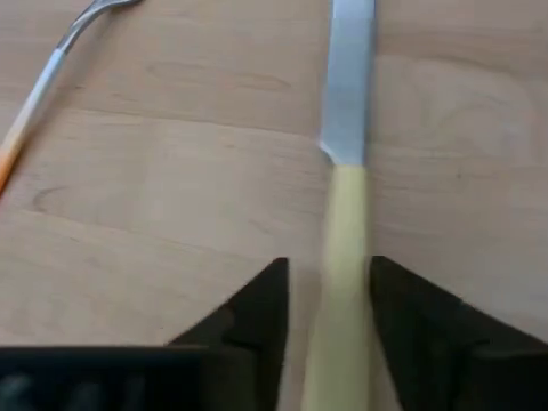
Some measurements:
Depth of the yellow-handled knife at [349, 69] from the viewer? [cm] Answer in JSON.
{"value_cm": 13.5}

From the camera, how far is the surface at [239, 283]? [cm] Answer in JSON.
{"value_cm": 12.8}

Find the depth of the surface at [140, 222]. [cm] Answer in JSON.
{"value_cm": 14.5}

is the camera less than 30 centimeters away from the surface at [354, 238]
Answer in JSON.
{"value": true}

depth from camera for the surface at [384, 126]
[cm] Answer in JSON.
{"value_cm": 12.8}

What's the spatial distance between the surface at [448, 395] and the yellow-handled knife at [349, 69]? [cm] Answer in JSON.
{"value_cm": 11.2}

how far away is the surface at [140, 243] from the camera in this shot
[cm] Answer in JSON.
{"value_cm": 14.3}

